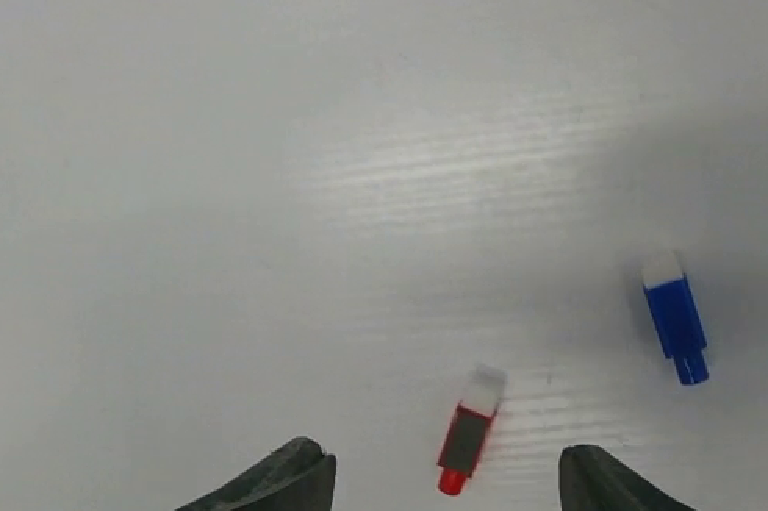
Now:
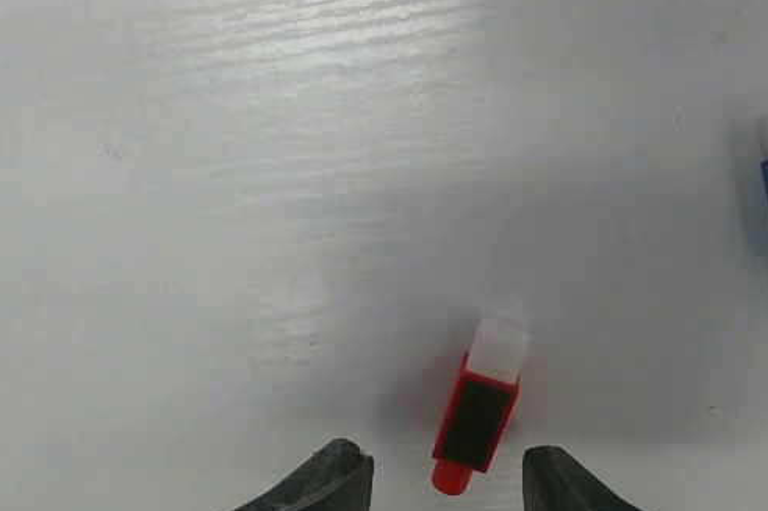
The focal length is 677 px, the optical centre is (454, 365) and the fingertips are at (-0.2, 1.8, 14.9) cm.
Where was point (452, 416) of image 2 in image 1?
[451, 435]
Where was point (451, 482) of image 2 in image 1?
[451, 485]
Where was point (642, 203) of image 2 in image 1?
[570, 305]
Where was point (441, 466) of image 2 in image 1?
[445, 472]
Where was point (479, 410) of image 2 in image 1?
[469, 432]
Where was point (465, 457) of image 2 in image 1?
[460, 466]
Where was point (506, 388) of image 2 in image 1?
[485, 419]
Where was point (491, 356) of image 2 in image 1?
[475, 395]
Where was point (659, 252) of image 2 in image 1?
[582, 336]
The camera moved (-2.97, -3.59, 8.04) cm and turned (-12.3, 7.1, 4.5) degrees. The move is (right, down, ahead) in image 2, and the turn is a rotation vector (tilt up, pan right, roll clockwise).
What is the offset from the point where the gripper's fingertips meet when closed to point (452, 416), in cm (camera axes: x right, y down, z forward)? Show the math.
Same point in image 1: (451, 435)
Lens distortion: small
Corrected for the turn = (451, 435) rotated by (12.3, -7.1, -4.5) degrees = (366, 292)
Parallax in y = 292 - 416 = -124 px
Pixels from centre = 292 - 365 = -73 px
Depth = (focal length * move down - pixels from centre * move ahead) / parallax = (677 * (-3.59) - (-73) * 8.04) / (-124) = (-2430.43 - (-586.92)) / (-124) = -1843.51 / (-124) = 14.9 cm
Right of the camera = (x - centre x) * depth / focal length = (452 - 454) * 14.9 / 677 = 0.0 cm
Down from the camera = (y - centre y) * depth / focal length = (416 - 365) * 14.9 / 677 = 1.1 cm
From the fingertips = (right, down, depth) - fingertips = (0.0, 1.1, 14.9) - (-0.2, 1.8, 14.9) = (0.2, -0.7, 0.0) cm
Between the fingers? yes
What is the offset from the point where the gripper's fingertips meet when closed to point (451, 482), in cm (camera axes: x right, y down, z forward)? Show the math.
Same point in image 1: (451, 485)
Lens distortion: small
Corrected for the turn = (451, 485) rotated by (12.3, -7.1, -4.5) degrees = (371, 342)
Parallax in y = 342 - 482 = -140 px
Pixels from centre = 342 - 365 = -23 px
Depth = (focal length * move down - pixels from centre * move ahead) / parallax = (677 * (-3.59) - (-23) * 8.04) / (-140) = (-2430.43 - (-184.92)) / (-140) = -2245.51 / (-140) = 16.0 cm
Right of the camera = (x - centre x) * depth / focal length = (451 - 454) * 16.0 / 677 = -0.1 cm
Down from the camera = (y - centre y) * depth / focal length = (482 - 365) * 16.0 / 677 = 2.8 cm
From the fingertips = (right, down, depth) - fingertips = (-0.1, 2.8, 16.0) - (-0.2, 1.8, 14.9) = (0.1, 1.0, 1.1) cm
Between the fingers? maybe
